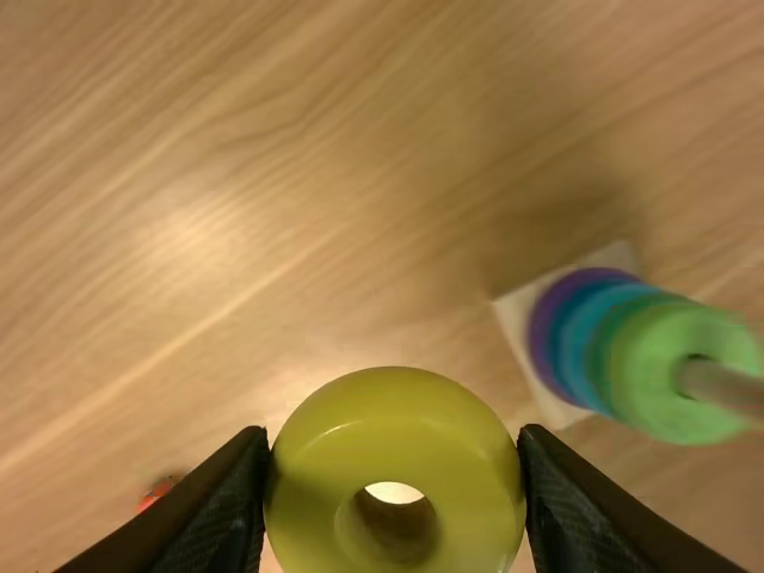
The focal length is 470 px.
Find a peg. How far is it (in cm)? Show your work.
Position in the image: (720, 387)
Endpoints: (718, 405), (731, 368)
Apparent size = sqrt((731 - 718)^2 + (405 - 368)^2) = 39 px
Physical size: about 1.3 cm
Distance = focal length * physical size / apparent size = 470 * 1.3 / 39 = 15.7 cm
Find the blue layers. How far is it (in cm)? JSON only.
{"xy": [575, 347], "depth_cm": 21.1}
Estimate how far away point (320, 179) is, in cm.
28.9
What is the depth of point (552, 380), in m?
0.249
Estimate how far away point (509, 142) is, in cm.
28.4
